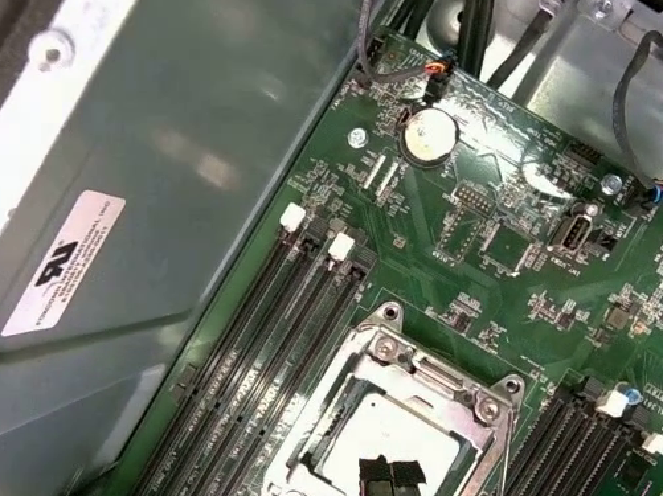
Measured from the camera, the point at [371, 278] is 8.0 in away.
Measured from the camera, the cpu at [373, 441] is 7.6 in away.
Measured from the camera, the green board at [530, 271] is 7.9 in away.
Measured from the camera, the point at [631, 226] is 7.8 in away.
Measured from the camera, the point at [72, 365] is 5.0 in away.
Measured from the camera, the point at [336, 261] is 7.6 in away.
